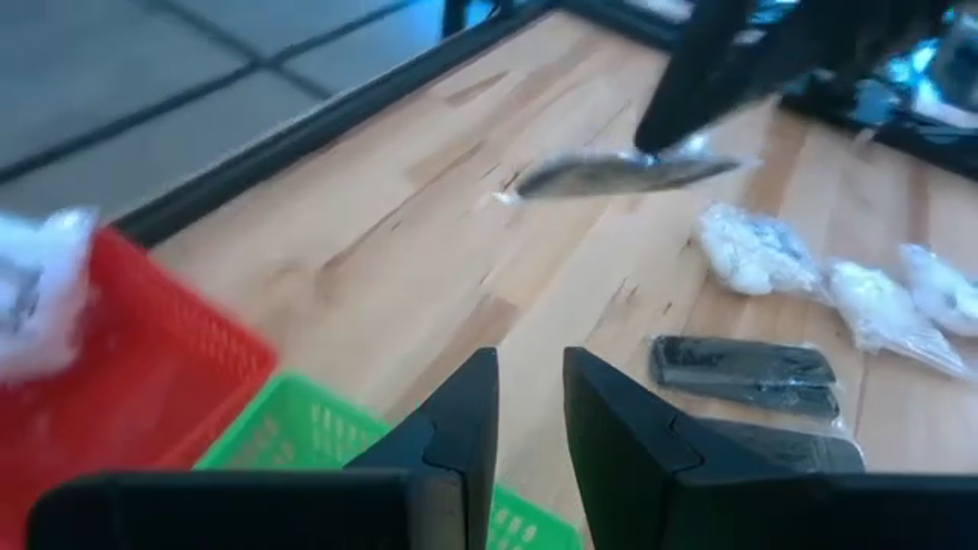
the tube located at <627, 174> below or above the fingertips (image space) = above
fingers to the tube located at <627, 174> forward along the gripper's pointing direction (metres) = 0.076
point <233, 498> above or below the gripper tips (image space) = below
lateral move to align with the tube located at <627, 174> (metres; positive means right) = 0.036
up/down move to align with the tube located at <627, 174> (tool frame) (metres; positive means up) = 0.031
